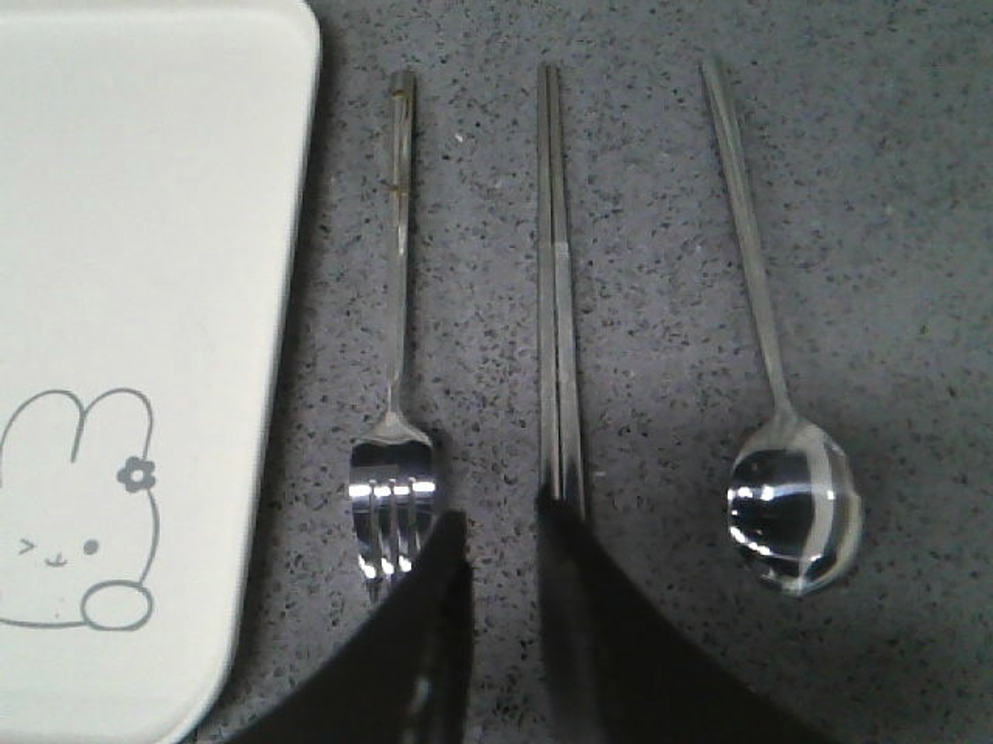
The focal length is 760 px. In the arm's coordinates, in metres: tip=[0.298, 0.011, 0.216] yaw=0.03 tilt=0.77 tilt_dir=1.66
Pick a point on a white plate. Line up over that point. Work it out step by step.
White plate: pixel (157, 117)
Where the gripper would land: (531, 618)
Gap right in the image ~ -0.131 m
Gap up in the image ~ 0.175 m
Image right, in the arm's axes = (cos(yaw), sin(yaw)) = (cos(0.03), sin(0.03)) = (1.000, 0.030)
Image up, in the arm's axes = (-sin(yaw), cos(yaw)) = (-0.030, 1.000)
Move = gap right * image right + gap up * image up = -0.131 * (1.000, 0.030) + 0.175 * (-0.030, 1.000) = (-0.136, 0.171) m
New position = tip + move = (0.298, 0.011) + (-0.136, 0.171) = (0.162, 0.182) m
Length of the move = sqrt((-0.136)**2 + 0.171**2) = 0.218 m
Already lined up (within 0.02 m)? 0.218 >= 0.02, so no
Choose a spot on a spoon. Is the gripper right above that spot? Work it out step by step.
Spoon: pixel (795, 502)
Where the gripper would land: (531, 618)
Gap right in the image ~ 0.075 m
Gap up in the image ~ 0.029 m
Image right, in the arm's axes = (cos(yaw), sin(yaw)) = (cos(0.03), sin(0.03)) = (1.000, 0.030)
Image up, in the arm's axes = (-sin(yaw), cos(yaw)) = (-0.030, 1.000)
Move = gap right * image right + gap up * image up = 0.075 * (1.000, 0.030) + 0.029 * (-0.030, 1.000) = (0.074, 0.031) m
New position = tip + move = (0.298, 0.011) + (0.074, 0.031) = (0.372, 0.042) m
Length of the move = sqrt(0.074**2 + 0.031**2) = 0.080 m
Lined up (within 0.02 m)? 0.080 >= 0.02, so no
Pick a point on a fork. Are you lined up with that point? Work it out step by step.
Fork: pixel (391, 473)
Where the gripper would land: (531, 618)
Gap right in the image ~ -0.038 m
Gap up in the image ~ 0.038 m
Image right, in the arm's axes = (cos(yaw), sin(yaw)) = (cos(0.03), sin(0.03)) = (1.000, 0.030)
Image up, in the arm's axes = (-sin(yaw), cos(yaw)) = (-0.030, 1.000)
Move = gap right * image right + gap up * image up = -0.038 * (1.000, 0.030) + 0.038 * (-0.030, 1.000) = (-0.039, 0.037) m
New position = tip + move = (0.298, 0.011) + (-0.039, 0.037) = (0.259, 0.048) m
Length of the move = sqrt((-0.039)**2 + 0.037**2) = 0.054 m
Lined up (within 0.02 m)? 0.054 >= 0.02, so no
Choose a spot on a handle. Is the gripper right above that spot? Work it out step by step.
Handle: pixel (719, 92)
Where the gripper would land: (531, 618)
Gap right in the image ~ 0.072 m
Gap up in the image ~ 0.175 m
Image right, in the arm's axes = (cos(yaw), sin(yaw)) = (cos(0.03), sin(0.03)) = (1.000, 0.030)
Image up, in the arm's axes = (-sin(yaw), cos(yaw)) = (-0.030, 1.000)
Move = gap right * image right + gap up * image up = 0.072 * (1.000, 0.030) + 0.175 * (-0.030, 1.000) = (0.067, 0.177) m
New position = tip + move = (0.298, 0.011) + (0.067, 0.177) = (0.365, 0.188) m
Length of the move = sqrt(0.067**2 + 0.177**2) = 0.189 m
Lined up (within 0.02 m)? 0.189 >= 0.02, so no
